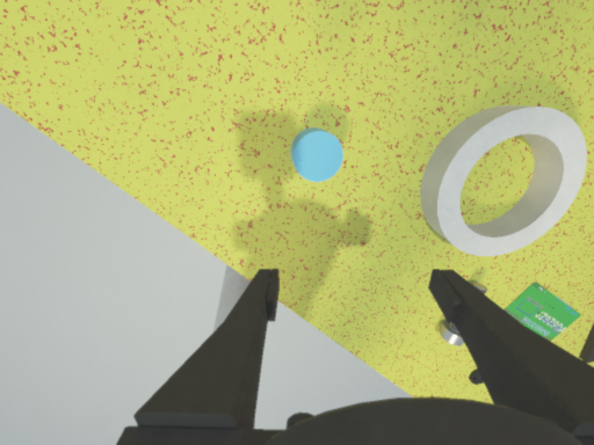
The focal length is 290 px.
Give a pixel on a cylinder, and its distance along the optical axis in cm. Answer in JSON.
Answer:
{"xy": [316, 154], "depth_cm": 18.2}

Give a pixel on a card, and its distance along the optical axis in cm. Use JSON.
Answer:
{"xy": [542, 312], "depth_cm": 29.3}

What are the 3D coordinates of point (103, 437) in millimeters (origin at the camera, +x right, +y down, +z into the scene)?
(-864, 963, 1294)

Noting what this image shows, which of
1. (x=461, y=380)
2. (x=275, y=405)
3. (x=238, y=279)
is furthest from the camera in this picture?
(x=275, y=405)

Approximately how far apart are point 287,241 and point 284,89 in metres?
0.109

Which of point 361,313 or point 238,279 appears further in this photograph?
point 238,279

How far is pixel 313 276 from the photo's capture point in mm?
244

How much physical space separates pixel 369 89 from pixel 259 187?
0.323 feet

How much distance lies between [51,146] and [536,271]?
1072mm

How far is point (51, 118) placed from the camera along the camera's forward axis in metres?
0.176

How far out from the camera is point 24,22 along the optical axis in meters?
0.156

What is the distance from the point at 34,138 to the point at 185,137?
88.9cm

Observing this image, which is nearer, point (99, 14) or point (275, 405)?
point (99, 14)

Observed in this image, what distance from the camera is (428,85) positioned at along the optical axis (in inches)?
7.58

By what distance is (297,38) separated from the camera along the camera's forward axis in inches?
6.82

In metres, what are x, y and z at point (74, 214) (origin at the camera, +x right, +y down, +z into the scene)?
(-0.675, -0.023, 0.878)

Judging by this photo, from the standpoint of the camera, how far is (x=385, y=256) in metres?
0.245

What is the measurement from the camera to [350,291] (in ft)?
0.838

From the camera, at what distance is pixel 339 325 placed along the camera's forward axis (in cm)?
27.0
